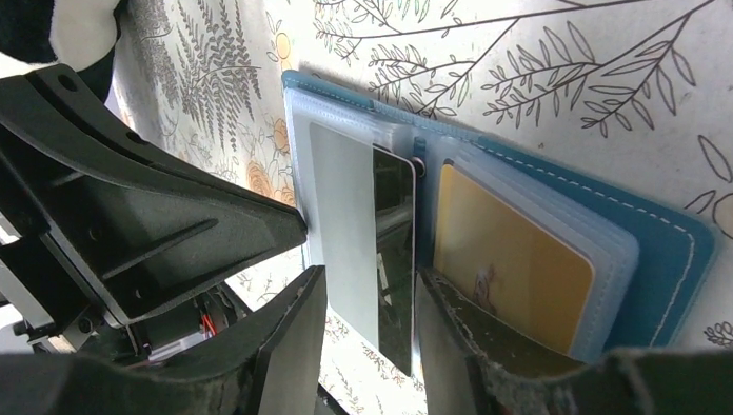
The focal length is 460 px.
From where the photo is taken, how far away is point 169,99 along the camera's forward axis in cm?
38.7

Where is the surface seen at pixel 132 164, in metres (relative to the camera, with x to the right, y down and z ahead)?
(-0.089, -0.016, 0.173)

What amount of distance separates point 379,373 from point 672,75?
0.560ft

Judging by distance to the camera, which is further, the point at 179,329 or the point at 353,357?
the point at 179,329

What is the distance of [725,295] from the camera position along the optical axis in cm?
8.4

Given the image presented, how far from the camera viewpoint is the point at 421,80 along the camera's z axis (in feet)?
0.445

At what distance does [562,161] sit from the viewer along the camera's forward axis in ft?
0.344

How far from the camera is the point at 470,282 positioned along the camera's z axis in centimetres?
12.8

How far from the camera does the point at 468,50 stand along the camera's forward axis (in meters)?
0.119

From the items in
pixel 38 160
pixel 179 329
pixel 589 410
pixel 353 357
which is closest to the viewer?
pixel 589 410

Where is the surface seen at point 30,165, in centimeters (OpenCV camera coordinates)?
(-11.9, -1.5, 16.2)

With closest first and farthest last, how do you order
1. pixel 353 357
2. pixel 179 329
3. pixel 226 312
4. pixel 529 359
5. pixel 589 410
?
pixel 589 410 < pixel 529 359 < pixel 353 357 < pixel 226 312 < pixel 179 329

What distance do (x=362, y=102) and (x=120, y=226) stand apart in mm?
108

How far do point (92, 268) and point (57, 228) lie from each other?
0.019 meters

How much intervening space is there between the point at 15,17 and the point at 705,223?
370 millimetres

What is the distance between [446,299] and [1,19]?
0.337m

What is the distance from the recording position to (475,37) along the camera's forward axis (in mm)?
115

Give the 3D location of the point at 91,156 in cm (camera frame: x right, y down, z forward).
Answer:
(-10.0, -1.8, 16.6)

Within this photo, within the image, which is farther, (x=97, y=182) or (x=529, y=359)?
(x=97, y=182)

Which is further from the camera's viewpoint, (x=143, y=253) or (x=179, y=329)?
(x=179, y=329)

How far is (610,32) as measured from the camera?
0.292ft

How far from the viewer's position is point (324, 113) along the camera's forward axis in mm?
162

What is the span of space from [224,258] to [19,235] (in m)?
0.070
